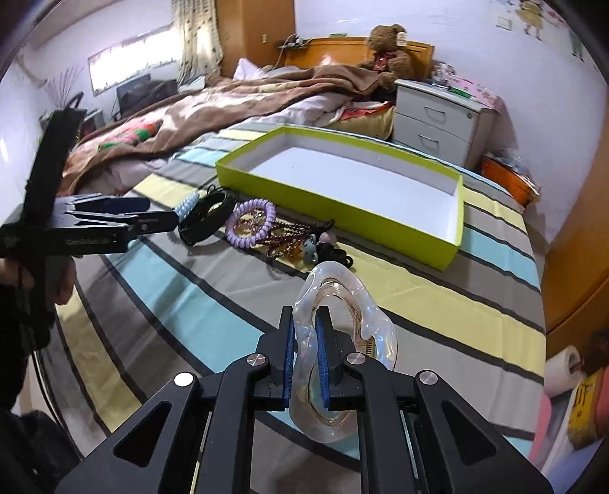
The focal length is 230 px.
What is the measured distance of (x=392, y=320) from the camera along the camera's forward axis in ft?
0.515

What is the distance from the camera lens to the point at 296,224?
0.722ft

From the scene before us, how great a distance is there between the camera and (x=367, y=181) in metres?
0.274

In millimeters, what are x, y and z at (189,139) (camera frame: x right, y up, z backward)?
(-332, 339, -568)

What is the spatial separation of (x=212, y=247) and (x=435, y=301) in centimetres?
20.2

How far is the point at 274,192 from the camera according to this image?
23.3 centimetres

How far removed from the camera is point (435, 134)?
777mm

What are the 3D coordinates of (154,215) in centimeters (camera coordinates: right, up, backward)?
(-12.3, 3.3, -16.5)

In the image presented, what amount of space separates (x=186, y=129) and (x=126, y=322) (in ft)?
2.288

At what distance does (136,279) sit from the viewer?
187mm

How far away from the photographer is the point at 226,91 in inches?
49.08

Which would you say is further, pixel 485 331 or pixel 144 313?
pixel 144 313

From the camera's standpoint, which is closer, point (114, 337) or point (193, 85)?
point (114, 337)

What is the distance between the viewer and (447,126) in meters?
0.707

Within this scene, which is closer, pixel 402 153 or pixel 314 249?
pixel 314 249

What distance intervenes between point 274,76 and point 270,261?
1.498 metres

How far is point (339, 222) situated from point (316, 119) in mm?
727

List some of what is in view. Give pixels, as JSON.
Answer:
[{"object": "clear plastic bracelet", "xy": [354, 304]}]
